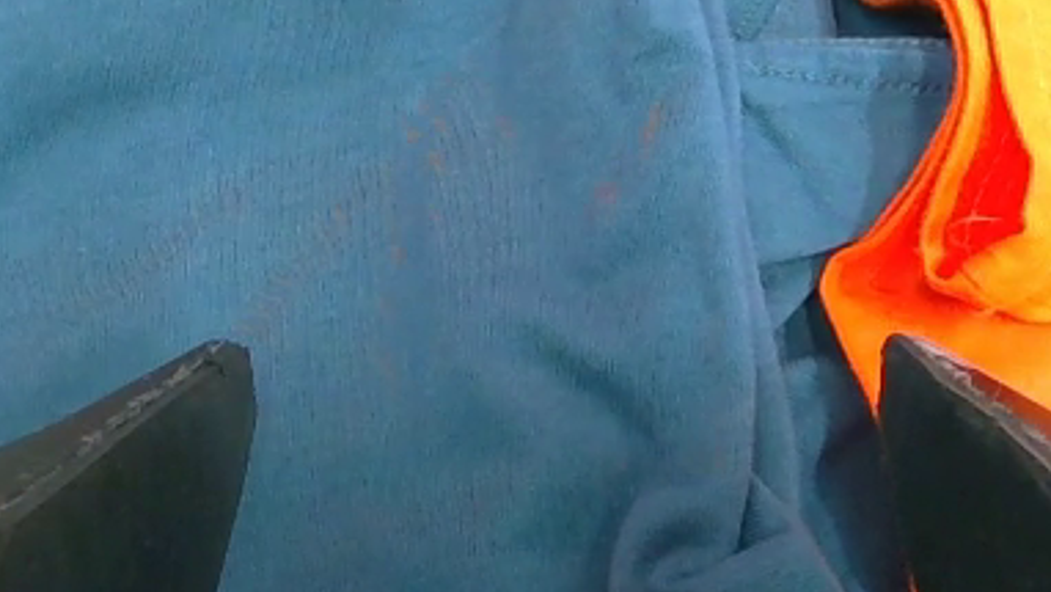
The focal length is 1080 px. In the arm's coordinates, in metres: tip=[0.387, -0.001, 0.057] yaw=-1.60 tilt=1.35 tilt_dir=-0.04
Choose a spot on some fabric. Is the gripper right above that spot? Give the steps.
Fabric: at (488, 117)
Where the gripper would land: (559, 384)
Offset right in the picture: about -0.012 m
Offset up in the picture: about 0.046 m
Picture right, in the arm's axes = (cos(yaw), sin(yaw)) = (cos(-1.60), sin(-1.60)) = (-0.029, -1.000)
Picture up, in the arm's axes = (-sin(yaw), cos(yaw)) = (1.000, -0.029)
Move = offset right * picture right + offset up * picture up = -0.012 * (-0.029, -1.000) + 0.046 * (1.000, -0.029) = (0.046, 0.011) m
Goal = tip + move = (0.387, -0.001) + (0.046, 0.011) = (0.433, 0.010) m
Length of the move = sqrt(0.046^2 + 0.011^2) = 0.047 m
Lined up (within 0.02 m)? 0.047 >= 0.02, so no
